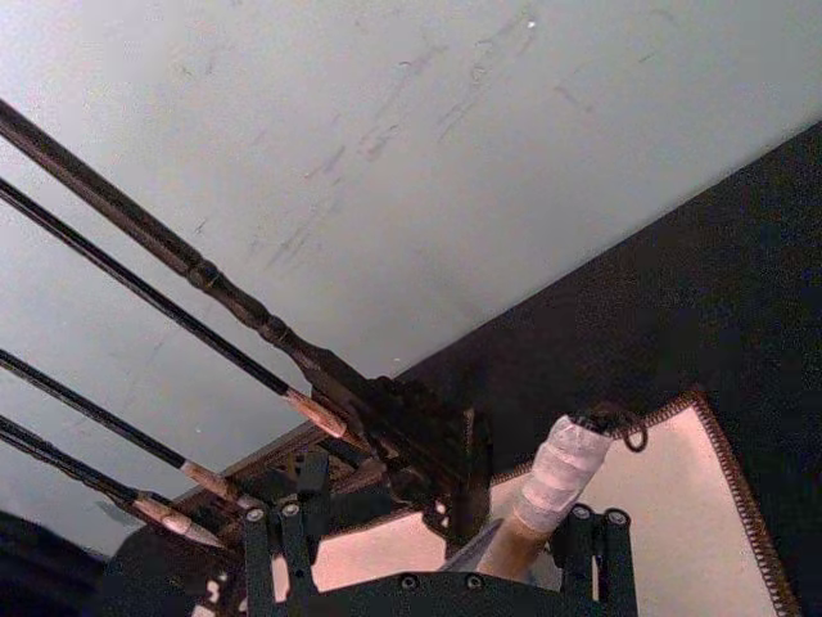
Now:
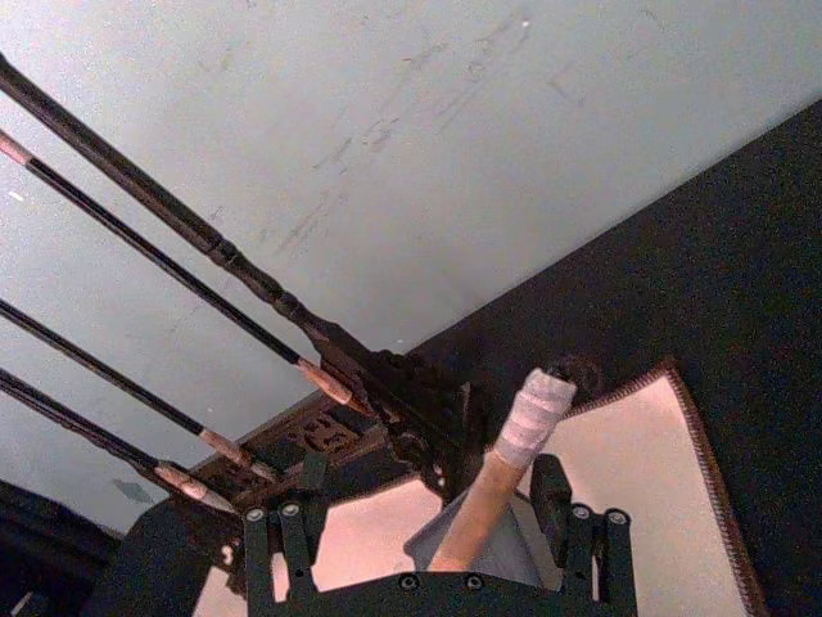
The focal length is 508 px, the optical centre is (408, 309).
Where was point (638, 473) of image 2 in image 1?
[666, 518]
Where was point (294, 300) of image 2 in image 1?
[282, 325]
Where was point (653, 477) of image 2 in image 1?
[683, 523]
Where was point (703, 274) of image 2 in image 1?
[726, 293]
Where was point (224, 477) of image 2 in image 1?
[209, 509]
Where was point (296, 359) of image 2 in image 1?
[284, 389]
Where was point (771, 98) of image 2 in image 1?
[793, 104]
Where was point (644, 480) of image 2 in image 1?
[672, 525]
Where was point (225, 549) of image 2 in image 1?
[211, 585]
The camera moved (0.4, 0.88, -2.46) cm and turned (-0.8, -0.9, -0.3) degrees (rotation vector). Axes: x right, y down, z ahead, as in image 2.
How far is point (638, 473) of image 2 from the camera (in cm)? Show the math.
Same point in image 1: (666, 518)
Lens distortion: small
Without the rotation = (666, 518) rotated by (0.8, 0.9, 0.3) degrees = (674, 513)
Parallax in y = 513 - 473 = 40 px
Pixels from centre = 513 - 309 = 204 px
Depth = (focal length * move down - pixels from centre * move ahead) / parallax = (508 * 0.88 - 204 * (-2.46)) / 40 = (447.04 - (-501.84)) / 40 = 948.88 / 40 = 23.7 cm
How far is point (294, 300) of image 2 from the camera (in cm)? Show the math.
Same point in image 1: (282, 325)
Lens distortion: small
Without the rotation = (282, 325) rotated by (0.8, 0.9, 0.3) degrees = (290, 317)
Parallax in y = 317 - 300 = 17 px
Pixels from centre = 317 - 309 = 8 px
Depth = (focal length * move down - pixels from centre * move ahead) / parallax = (508 * 0.88 - 8 * (-2.46)) / 17 = (447.04 - (-19.68)) / 17 = 466.72 / 17 = 27.5 cm
